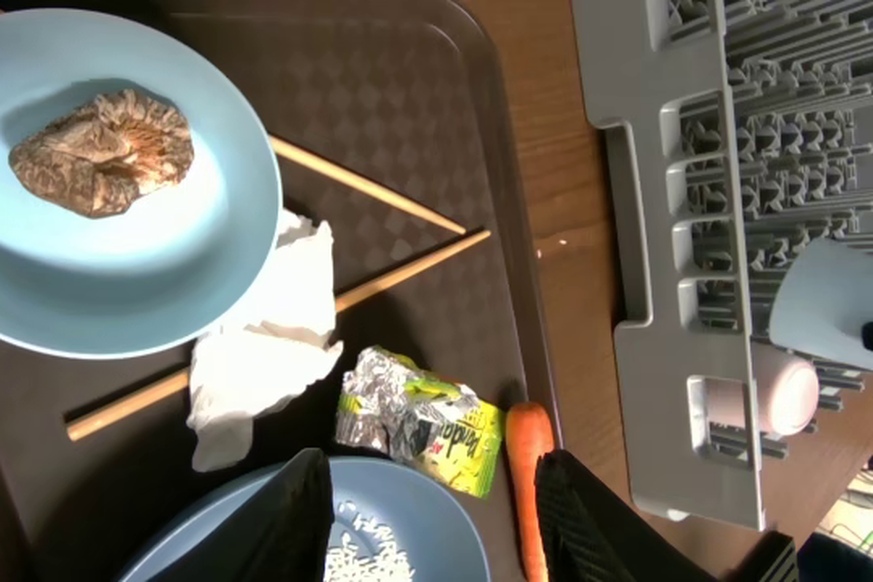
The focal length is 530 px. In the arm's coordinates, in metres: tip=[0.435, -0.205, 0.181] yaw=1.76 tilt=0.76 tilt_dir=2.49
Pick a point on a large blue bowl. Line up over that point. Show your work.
Large blue bowl: at (83, 288)
Spot straight below the gripper: (222, 373)
Gap right in the picture ≈ -0.050 m
Gap up in the picture ≈ 0.035 m
Picture right, in the arm's axes = (cos(yaw), sin(yaw)) = (cos(1.76), sin(1.76)) = (-0.188, 0.982)
Picture up, in the arm's axes = (-sin(yaw), cos(yaw)) = (-0.982, -0.188)
Move = gap right * picture right + gap up * picture up = -0.050 * (-0.188, 0.982) + 0.035 * (-0.982, -0.188) = (-0.025, -0.056) m
Goal = tip + move = (0.435, -0.205) + (-0.025, -0.056) = (0.410, -0.261) m
Distance to move = sqrt((-0.025)^2 + (-0.056)^2) = 0.061 m
Lined up already (within 0.02 m)? 0.061 >= 0.02, so no
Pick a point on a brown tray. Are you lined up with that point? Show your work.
Brown tray: at (366, 75)
Spot straight below the gripper: (222, 373)
Gap right in the picture ≈ 0.078 m
Gap up in the picture ≈ 0.156 m
Picture right, in the arm's axes = (cos(yaw), sin(yaw)) = (cos(1.76), sin(1.76)) = (-0.188, 0.982)
Picture up, in the arm's axes = (-sin(yaw), cos(yaw)) = (-0.982, -0.188)
Move = gap right * picture right + gap up * picture up = 0.078 * (-0.188, 0.982) + 0.156 * (-0.982, -0.188) = (-0.168, 0.047) m
Goal = tip + move = (0.435, -0.205) + (-0.168, 0.047) = (0.267, -0.158) m
Distance to move = sqrt((-0.168)^2 + 0.047^2) = 0.174 m
Lined up (within 0.02 m)? 0.174 >= 0.02, so no
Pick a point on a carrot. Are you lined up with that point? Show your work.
Carrot: at (527, 425)
Spot straight below the gripper: (222, 373)
Gap right in the picture ≈ 0.185 m
Gap up in the picture ≈ -0.046 m
Picture right, in the arm's axes = (cos(yaw), sin(yaw)) = (cos(1.76), sin(1.76)) = (-0.188, 0.982)
Picture up, in the arm's axes = (-sin(yaw), cos(yaw)) = (-0.982, -0.188)
Move = gap right * picture right + gap up * picture up = 0.185 * (-0.188, 0.982) + (-0.046) * (-0.982, -0.188) = (0.010, 0.190) m
Goal = tip + move = (0.435, -0.205) + (0.010, 0.190) = (0.445, -0.015) m
Distance to move = sqrt(0.010^2 + 0.190^2) = 0.190 m
Lined up (within 0.02 m)? 0.190 >= 0.02, so no
